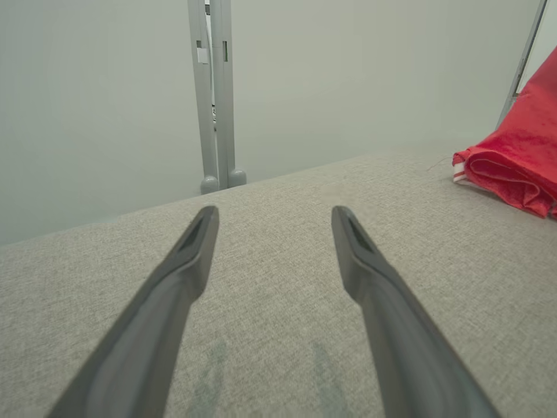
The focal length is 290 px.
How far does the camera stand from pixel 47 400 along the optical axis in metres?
0.109

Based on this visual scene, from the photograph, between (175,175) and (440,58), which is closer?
(175,175)

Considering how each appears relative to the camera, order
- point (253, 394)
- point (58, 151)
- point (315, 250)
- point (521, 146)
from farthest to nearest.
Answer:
point (58, 151) → point (521, 146) → point (315, 250) → point (253, 394)

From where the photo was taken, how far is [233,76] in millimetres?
550

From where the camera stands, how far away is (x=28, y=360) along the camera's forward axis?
0.401 ft

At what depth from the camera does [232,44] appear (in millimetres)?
522

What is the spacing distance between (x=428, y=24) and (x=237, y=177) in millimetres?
653

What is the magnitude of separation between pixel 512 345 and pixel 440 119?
3.235ft

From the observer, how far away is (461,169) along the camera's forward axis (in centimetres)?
32.0

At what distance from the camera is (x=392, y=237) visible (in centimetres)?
22.0

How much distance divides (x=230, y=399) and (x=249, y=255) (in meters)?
0.092

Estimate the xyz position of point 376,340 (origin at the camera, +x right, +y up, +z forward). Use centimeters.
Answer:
(2.5, -3.3, 7.3)

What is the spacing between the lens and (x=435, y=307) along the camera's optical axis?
0.533 ft

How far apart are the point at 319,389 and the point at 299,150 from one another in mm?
650

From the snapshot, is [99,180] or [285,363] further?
[99,180]

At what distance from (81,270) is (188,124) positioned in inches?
16.61

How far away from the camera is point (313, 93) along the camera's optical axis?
675mm

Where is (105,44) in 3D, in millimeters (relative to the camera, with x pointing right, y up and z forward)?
(-268, 256, 410)

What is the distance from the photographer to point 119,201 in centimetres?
52.6

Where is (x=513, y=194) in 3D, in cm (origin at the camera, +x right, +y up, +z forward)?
(22.9, 1.4, 27.8)

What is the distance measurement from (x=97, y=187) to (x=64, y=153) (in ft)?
0.259

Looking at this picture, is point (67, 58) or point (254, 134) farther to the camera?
point (254, 134)

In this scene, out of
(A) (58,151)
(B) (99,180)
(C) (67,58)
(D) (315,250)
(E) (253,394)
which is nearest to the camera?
(E) (253,394)
